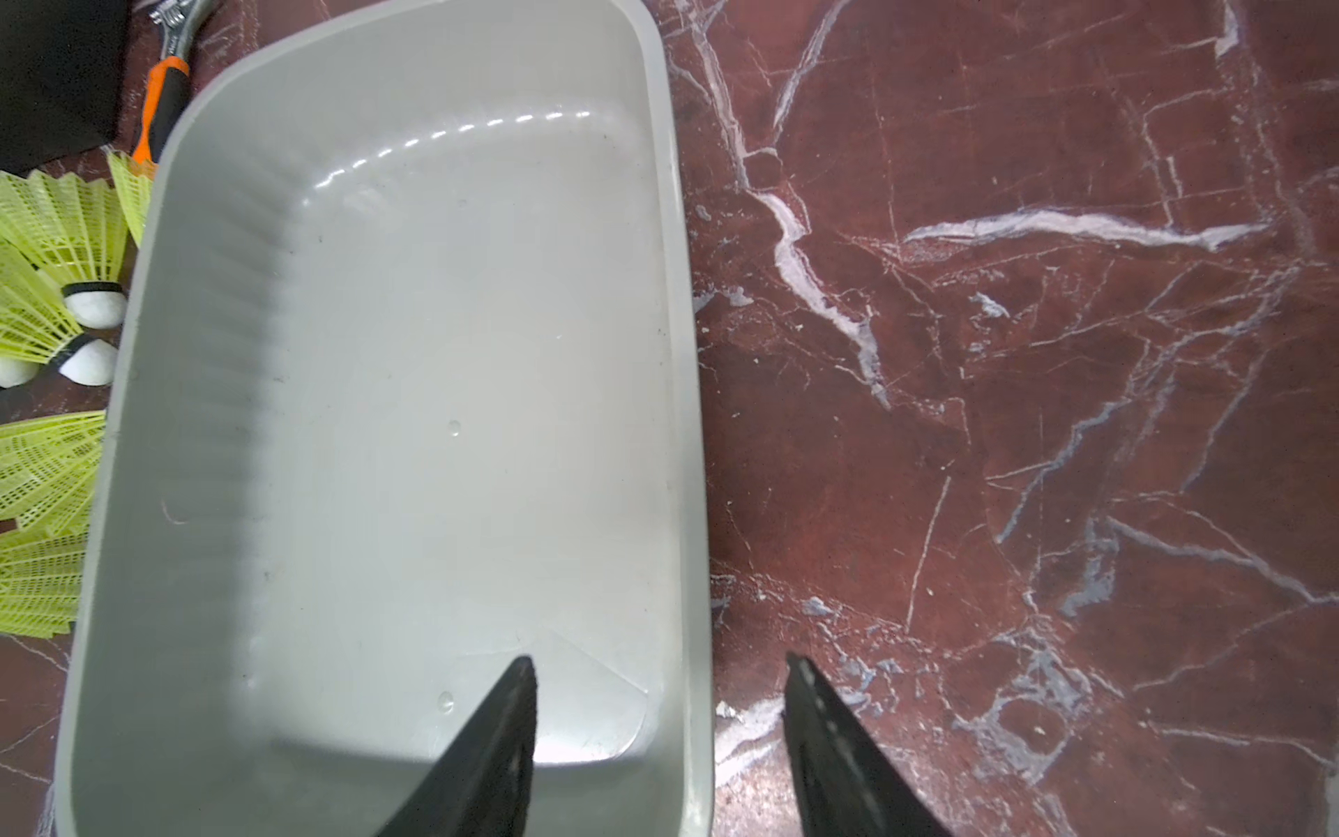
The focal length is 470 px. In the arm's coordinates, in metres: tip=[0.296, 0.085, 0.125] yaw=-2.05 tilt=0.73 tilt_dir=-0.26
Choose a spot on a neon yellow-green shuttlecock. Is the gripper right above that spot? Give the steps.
Neon yellow-green shuttlecock: pixel (132, 176)
Where the gripper would land: (692, 635)
Offset right in the image ≈ -0.359 m
Offset up in the image ≈ 0.231 m
Image right, in the arm's axes = (cos(yaw), sin(yaw)) = (cos(-2.05), sin(-2.05)) = (-0.461, -0.887)
Image up, in the arm's axes = (-sin(yaw), cos(yaw)) = (0.887, -0.461)
Move = offset right × image right + offset up × image up = -0.359 × (-0.461, -0.887) + 0.231 × (0.887, -0.461) = (0.370, 0.212) m
Goal = tip + move = (0.296, 0.085) + (0.370, 0.212) = (0.666, 0.297) m
Distance to move = √(0.370² + 0.212²) = 0.426 m
Lined up (within 0.02 m)? 0.426 ≥ 0.02, so no
